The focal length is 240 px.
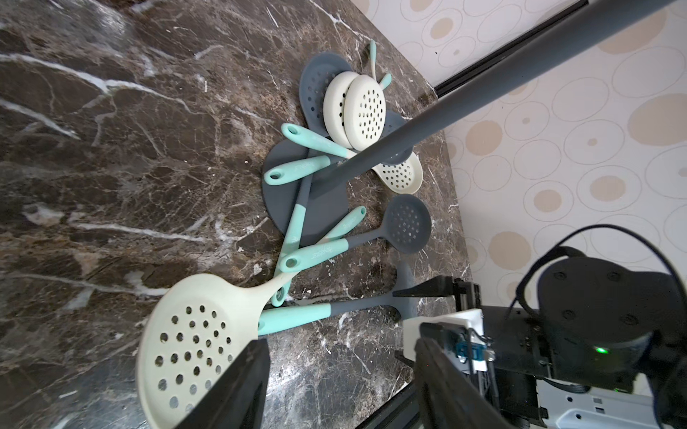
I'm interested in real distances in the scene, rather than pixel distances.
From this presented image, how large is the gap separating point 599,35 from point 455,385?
17.7cm

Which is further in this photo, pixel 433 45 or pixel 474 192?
pixel 474 192

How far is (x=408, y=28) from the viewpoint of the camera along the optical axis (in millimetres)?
641

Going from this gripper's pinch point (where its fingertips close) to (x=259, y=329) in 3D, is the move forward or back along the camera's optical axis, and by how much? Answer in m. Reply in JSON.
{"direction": "forward", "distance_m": 0.132}

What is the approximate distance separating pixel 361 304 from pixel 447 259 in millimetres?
359

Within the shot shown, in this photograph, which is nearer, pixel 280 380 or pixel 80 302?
pixel 80 302

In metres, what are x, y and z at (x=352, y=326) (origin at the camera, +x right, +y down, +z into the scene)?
(0.016, 0.144, 0.327)

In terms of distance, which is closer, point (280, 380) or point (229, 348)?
point (229, 348)

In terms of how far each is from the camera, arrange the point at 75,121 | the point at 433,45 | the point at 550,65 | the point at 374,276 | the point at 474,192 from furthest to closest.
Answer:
the point at 474,192
the point at 433,45
the point at 374,276
the point at 75,121
the point at 550,65

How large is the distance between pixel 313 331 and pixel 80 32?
1.069ft

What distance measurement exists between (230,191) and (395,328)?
12.61 inches

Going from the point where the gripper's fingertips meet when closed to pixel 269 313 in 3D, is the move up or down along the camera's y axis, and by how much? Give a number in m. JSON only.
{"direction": "down", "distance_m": 0.041}

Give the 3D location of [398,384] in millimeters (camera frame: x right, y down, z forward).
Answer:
(90, 247, 372)

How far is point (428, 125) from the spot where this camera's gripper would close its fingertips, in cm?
16.6

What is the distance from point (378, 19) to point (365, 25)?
9.9 cm

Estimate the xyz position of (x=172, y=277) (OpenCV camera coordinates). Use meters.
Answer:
(-0.138, 0.049, 0.196)

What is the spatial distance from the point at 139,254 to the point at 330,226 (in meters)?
0.204

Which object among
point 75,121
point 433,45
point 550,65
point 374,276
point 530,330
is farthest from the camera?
point 433,45

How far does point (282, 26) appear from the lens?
1.134 ft

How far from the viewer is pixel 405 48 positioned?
2.284ft

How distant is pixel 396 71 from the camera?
0.609 m

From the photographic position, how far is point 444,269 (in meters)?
0.575

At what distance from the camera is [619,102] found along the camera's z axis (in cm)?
56.9

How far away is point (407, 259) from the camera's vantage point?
1.528ft

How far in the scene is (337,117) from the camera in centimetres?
34.1

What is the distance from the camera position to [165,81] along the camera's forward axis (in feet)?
0.727

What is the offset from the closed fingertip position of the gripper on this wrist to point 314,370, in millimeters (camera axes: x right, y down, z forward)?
(-30, 116, 178)
